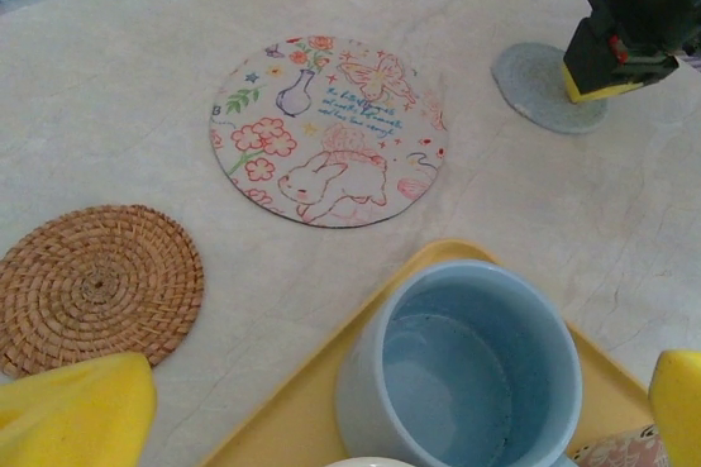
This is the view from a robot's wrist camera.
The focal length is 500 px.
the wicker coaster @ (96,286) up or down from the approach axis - Down.
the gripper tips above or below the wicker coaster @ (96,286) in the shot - Below.
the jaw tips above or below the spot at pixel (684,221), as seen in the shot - Below.
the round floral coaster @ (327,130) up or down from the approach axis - Down.
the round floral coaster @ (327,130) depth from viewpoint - 365 mm.
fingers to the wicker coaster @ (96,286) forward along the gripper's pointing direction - 151 mm.
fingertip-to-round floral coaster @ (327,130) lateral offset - 52 mm to the left.
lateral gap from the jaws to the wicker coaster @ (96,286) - 165 mm to the left.
